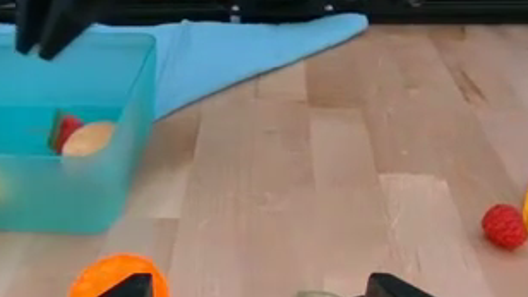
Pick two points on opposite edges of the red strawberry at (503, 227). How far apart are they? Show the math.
Physical span ≈ 2.7 cm
Opposite edges: (496, 207), (513, 250)
Span in the image = √((513 - 496)² + (250 - 207)²) = 46 px
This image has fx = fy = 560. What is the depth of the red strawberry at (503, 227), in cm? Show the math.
Depth = focal length × physical span / span in the image = 560 × 2.7 / 46 = 32.9 cm
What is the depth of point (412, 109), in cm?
48.1
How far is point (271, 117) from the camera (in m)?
0.477
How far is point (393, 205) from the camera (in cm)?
37.6
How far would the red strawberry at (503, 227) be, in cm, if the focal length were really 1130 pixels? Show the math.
Depth = focal length × physical span / span in the image = 1130 × 2.7 / 46 = 66.3 cm
